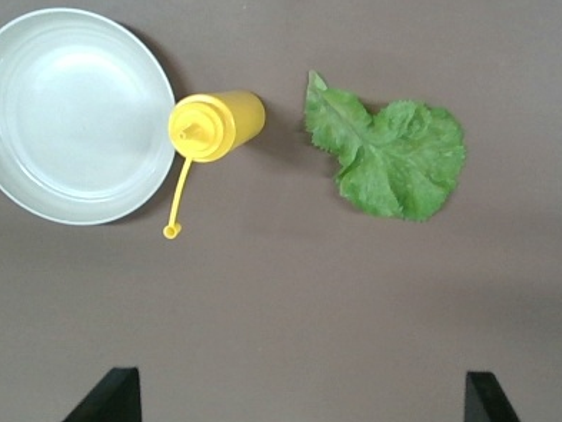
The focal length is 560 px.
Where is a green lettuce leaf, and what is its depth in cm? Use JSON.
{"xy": [399, 155], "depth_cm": 51.3}
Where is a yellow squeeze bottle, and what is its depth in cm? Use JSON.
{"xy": [208, 123], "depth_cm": 37.3}
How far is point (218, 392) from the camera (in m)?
0.580
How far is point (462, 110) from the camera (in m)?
0.512
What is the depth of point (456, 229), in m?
0.534
